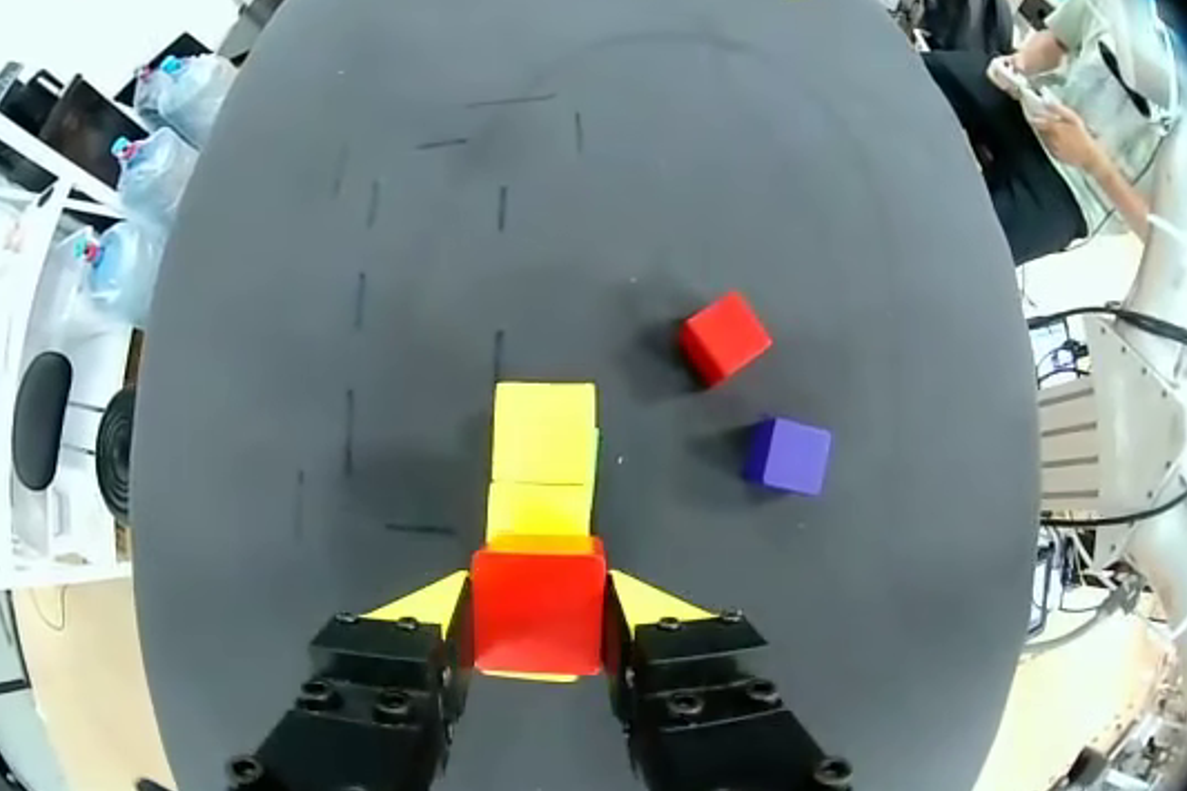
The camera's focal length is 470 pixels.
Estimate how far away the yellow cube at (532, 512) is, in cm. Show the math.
Physical size ≈ 3.1 cm
Opposite edges: (488, 512), (591, 512)
Apparent size = 591 − 488 = 103 px
Distance = focal length × physical size / apparent size = 470 × 3.1 / 103 = 14.1 cm
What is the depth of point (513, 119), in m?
0.266
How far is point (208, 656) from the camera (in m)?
0.234
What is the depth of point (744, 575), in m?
0.207
